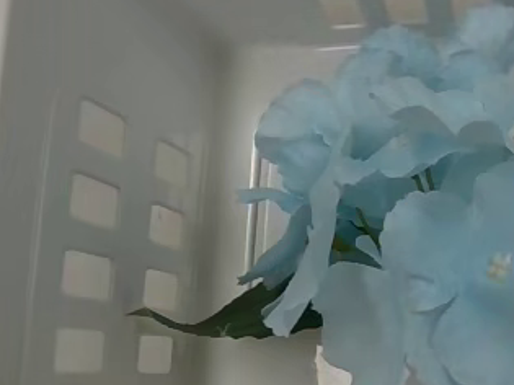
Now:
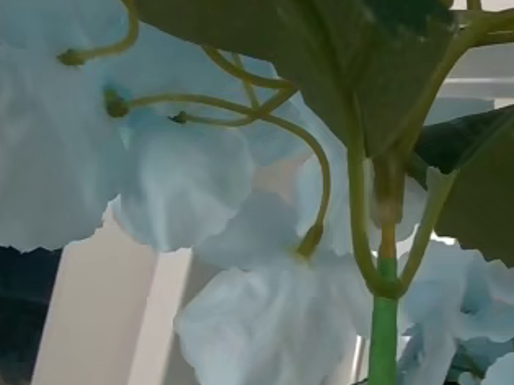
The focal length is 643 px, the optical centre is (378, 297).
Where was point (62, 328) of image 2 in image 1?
out of view
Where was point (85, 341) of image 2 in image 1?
out of view
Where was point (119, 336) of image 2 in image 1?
out of view
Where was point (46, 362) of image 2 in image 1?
out of view
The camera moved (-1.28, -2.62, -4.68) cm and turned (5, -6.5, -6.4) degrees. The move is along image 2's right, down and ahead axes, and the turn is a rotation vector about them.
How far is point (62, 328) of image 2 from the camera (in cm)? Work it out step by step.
Match in image 1: out of view, so can't triangulate
Depth by eye ≈ 39.4 cm
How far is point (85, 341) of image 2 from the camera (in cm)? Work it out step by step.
Match in image 1: out of view, so can't triangulate
Depth by eye ≈ 38.5 cm
